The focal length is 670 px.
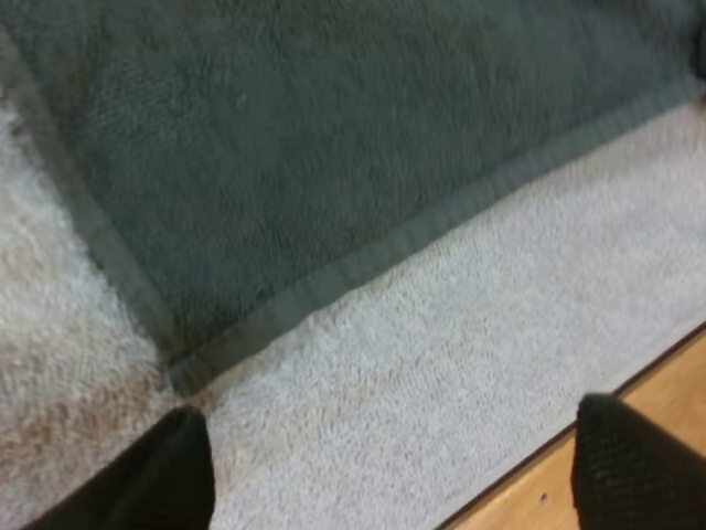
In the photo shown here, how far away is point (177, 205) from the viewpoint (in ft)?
0.673

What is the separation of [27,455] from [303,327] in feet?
0.292

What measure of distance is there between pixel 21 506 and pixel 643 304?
0.272m

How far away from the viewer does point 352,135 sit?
0.783 feet

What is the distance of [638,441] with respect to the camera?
8.4cm

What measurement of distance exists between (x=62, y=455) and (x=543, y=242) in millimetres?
200

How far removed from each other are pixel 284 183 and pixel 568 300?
14.4cm

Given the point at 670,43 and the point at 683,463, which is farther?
the point at 670,43

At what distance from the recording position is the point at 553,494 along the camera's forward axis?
28.9 cm

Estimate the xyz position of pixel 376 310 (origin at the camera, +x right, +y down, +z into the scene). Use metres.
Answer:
(0.003, 0.012, 0.243)

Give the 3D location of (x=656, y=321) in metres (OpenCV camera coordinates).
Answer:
(0.142, 0.022, 0.331)

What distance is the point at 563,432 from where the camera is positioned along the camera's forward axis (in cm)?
29.4

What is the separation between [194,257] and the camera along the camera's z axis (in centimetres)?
20.7

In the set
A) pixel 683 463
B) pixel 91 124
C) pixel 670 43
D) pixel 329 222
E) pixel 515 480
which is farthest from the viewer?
pixel 670 43

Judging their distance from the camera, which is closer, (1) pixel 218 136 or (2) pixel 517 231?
(1) pixel 218 136

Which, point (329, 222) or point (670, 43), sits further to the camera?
point (670, 43)

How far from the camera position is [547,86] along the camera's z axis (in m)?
0.292

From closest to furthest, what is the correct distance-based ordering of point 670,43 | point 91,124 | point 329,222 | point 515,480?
point 91,124 < point 329,222 < point 515,480 < point 670,43

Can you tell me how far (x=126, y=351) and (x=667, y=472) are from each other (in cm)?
15.9

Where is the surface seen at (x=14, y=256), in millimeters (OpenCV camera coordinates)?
(-94, -6, 182)

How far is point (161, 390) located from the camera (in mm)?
201

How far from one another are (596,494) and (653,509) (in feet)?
0.053

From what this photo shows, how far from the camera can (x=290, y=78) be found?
0.226m
